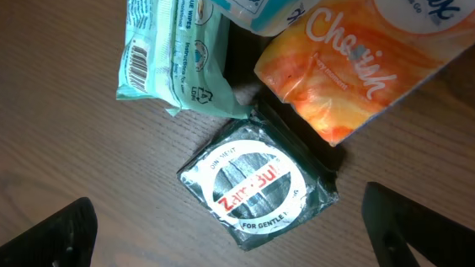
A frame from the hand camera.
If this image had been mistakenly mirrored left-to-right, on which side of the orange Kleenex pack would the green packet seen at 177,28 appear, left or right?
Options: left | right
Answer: right
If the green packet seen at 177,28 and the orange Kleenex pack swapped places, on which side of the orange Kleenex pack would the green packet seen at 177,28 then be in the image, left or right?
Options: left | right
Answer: right
